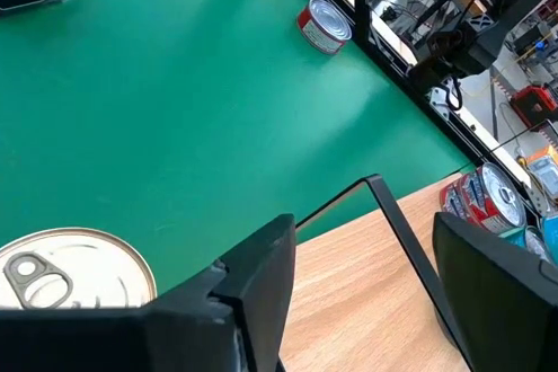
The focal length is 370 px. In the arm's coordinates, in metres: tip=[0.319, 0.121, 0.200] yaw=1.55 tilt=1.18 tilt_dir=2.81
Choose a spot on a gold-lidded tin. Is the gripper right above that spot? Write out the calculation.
Gold-lidded tin: at (65, 268)
Spot straight below the gripper: (150, 367)
Gap right in the picture ≈ -0.067 m
Gap up in the picture ≈ 0.029 m
Picture right, in the arm's axes = (cos(yaw), sin(yaw)) = (cos(1.55), sin(1.55)) = (0.021, 1.000)
Picture up, in the arm's axes = (-sin(yaw), cos(yaw)) = (-1.000, 0.021)
Move = gap right × picture right + gap up × picture up = -0.067 × (0.021, 1.000) + 0.029 × (-1.000, 0.021) = (-0.030, -0.066) m
Target = tip + move = (0.319, 0.121) + (-0.030, -0.066) = (0.289, 0.055) m
Length of the move = √((-0.030)² + (-0.066)²) = 0.072 m
Lined up (within 0.02 m)? 0.072 ≥ 0.02, so no
